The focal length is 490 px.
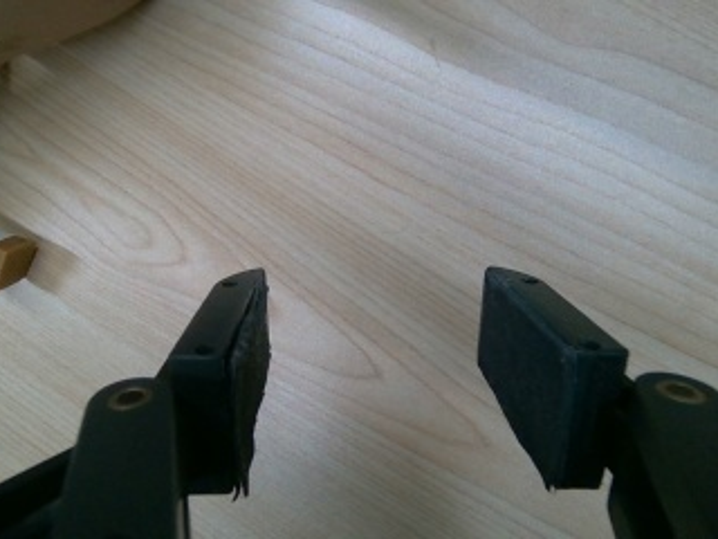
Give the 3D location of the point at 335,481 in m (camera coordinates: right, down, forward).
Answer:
(-0.008, 0.069, 0.159)

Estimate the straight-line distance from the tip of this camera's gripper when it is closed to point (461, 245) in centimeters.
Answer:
5.6

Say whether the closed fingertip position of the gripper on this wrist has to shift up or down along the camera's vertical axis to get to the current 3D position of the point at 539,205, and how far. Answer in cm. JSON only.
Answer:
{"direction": "up", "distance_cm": 2.7}

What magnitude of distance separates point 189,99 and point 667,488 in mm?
167

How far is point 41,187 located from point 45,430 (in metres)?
0.087

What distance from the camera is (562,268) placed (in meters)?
0.156

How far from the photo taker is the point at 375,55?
162 millimetres

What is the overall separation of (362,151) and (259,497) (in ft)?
0.393

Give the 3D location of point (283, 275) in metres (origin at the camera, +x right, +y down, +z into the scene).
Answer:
(-0.025, 0.002, 0.162)

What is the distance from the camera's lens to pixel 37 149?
17.0 centimetres

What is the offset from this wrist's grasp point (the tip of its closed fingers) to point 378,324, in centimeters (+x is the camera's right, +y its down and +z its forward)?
(0.3, 1.1, 4.7)

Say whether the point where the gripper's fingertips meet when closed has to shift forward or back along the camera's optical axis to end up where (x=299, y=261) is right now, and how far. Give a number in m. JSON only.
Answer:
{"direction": "forward", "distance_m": 0.049}

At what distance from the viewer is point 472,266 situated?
6.21 inches

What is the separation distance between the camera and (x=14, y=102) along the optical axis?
0.172 metres

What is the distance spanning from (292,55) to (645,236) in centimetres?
12.8

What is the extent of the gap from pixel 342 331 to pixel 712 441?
0.364 ft

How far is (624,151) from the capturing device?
0.509 feet

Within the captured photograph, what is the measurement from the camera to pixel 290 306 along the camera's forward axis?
16.2 cm

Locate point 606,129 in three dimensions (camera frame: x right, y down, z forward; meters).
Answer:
(0.077, -0.044, 0.156)

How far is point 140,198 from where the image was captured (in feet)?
0.547

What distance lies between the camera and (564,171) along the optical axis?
156mm

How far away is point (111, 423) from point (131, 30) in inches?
6.26
